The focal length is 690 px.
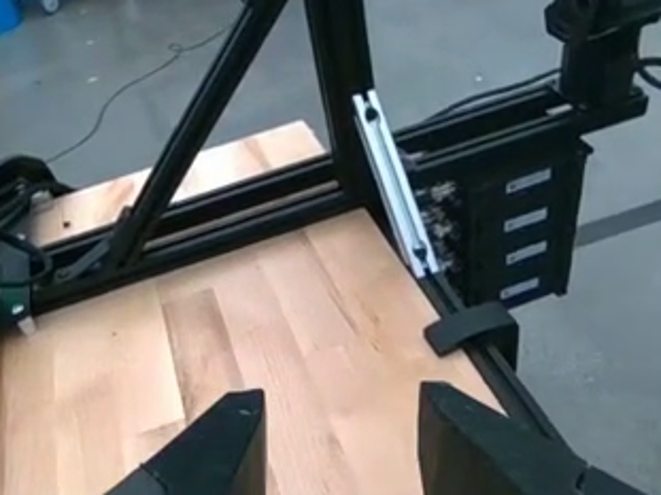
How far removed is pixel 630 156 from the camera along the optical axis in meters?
2.018

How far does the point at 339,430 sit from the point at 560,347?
46.82 inches

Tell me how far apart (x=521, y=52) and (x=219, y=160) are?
7.154 ft

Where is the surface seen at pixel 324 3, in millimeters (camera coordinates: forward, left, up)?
(508, 6, 174)

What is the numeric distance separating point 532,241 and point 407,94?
75.72 inches

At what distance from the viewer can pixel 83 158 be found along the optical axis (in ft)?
8.422

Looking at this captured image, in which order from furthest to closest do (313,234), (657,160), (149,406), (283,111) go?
(283,111)
(657,160)
(313,234)
(149,406)

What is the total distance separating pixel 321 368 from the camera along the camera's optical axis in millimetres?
479

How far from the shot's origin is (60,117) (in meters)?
2.876

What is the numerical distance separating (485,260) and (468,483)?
606 millimetres

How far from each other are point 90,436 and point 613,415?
3.852 feet

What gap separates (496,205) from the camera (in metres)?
0.647

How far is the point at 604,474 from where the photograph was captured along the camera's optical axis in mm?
73

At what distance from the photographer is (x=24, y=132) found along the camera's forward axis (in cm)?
282.2

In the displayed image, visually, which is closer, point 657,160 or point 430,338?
point 430,338

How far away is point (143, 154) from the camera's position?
8.288ft

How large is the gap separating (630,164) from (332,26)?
1.691m

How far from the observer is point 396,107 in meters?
2.470

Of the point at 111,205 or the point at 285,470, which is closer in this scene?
the point at 285,470

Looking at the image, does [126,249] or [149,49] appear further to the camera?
[149,49]

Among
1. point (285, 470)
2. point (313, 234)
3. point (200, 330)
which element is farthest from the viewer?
point (313, 234)

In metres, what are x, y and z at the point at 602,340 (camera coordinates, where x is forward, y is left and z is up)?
(1.514, -0.584, -0.204)

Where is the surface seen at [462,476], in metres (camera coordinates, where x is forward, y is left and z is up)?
(0.084, -0.016, -0.028)
